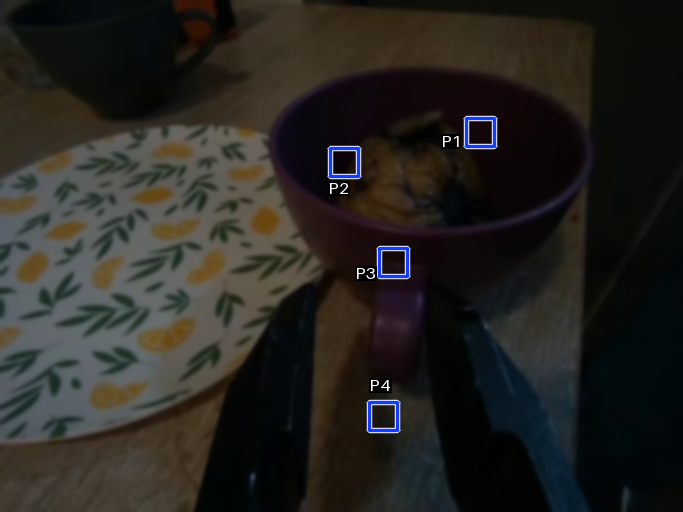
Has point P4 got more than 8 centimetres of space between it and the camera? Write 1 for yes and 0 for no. 1
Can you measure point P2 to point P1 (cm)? 5.6 centimetres
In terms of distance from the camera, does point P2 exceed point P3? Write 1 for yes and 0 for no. 1
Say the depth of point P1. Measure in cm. 17.4 centimetres
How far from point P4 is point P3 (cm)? 5.4 centimetres
